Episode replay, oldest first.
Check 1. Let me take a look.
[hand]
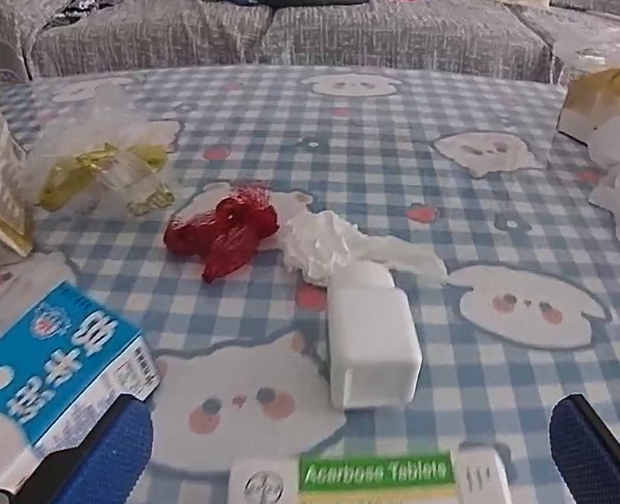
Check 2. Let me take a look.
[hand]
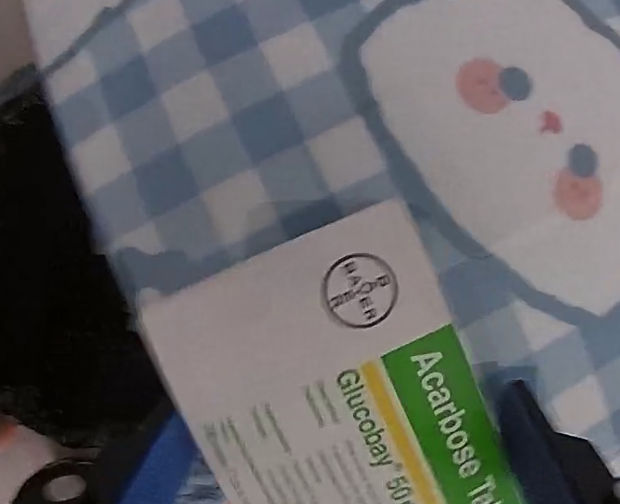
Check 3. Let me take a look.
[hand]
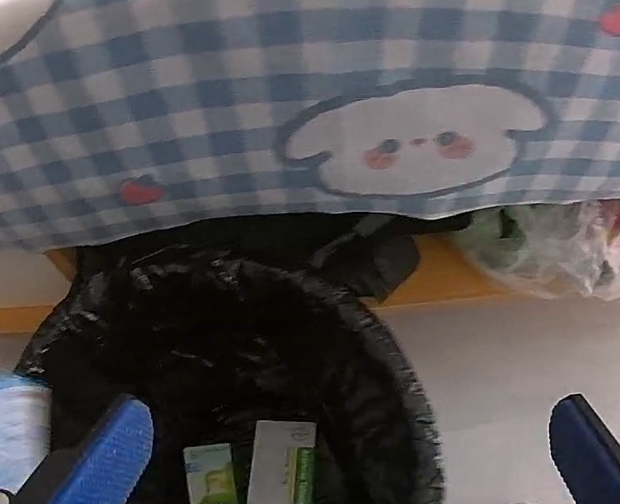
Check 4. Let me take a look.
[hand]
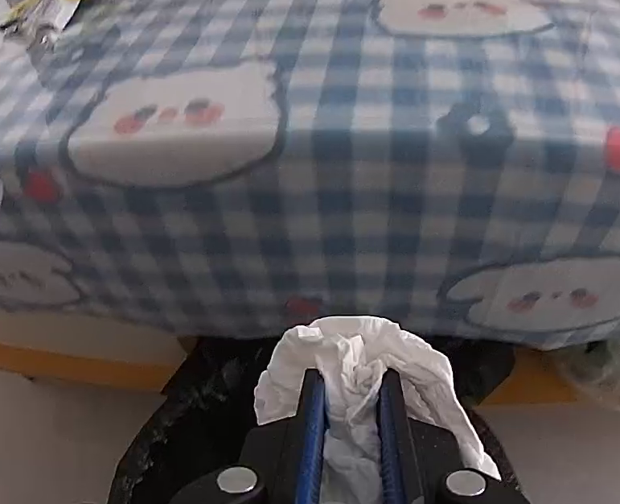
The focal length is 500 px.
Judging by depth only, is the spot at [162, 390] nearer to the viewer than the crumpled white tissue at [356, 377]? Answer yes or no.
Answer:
No
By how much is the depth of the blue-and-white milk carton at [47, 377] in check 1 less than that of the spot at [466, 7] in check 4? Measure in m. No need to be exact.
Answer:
0.05 m
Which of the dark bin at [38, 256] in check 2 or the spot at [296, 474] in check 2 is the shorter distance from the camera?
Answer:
The spot at [296, 474] in check 2
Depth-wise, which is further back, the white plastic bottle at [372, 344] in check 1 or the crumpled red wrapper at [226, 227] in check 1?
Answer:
The crumpled red wrapper
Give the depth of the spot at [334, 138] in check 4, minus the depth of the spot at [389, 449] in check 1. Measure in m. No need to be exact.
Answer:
-0.03 m
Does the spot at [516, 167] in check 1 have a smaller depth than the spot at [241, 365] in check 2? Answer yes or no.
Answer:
No
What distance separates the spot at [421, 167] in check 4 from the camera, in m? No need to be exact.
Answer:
0.19 m
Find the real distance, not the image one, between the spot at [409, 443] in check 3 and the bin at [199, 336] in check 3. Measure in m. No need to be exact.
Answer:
0.17 m
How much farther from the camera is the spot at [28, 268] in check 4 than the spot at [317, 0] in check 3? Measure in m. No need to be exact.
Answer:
0.12 m
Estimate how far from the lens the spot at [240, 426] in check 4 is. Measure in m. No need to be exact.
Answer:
0.36 m
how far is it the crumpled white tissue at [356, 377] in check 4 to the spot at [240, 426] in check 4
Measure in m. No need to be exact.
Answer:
0.28 m
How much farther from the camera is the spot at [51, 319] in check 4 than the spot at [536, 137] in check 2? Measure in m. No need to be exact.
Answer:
0.30 m
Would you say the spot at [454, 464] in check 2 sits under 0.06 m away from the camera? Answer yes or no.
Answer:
No
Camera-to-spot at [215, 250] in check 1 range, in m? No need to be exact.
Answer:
0.31 m
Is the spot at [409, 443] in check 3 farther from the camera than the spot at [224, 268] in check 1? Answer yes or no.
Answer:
No
